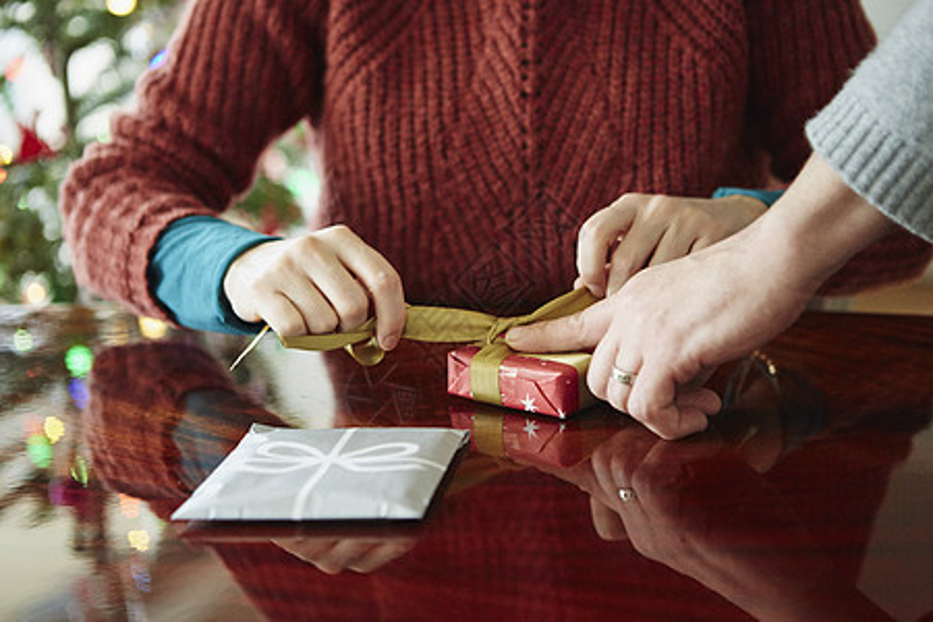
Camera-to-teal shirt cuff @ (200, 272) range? ~0.984 m.
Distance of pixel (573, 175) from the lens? ~1.166 m.
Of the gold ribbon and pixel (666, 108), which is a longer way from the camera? Pixel (666, 108).
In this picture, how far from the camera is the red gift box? ~0.828 m.
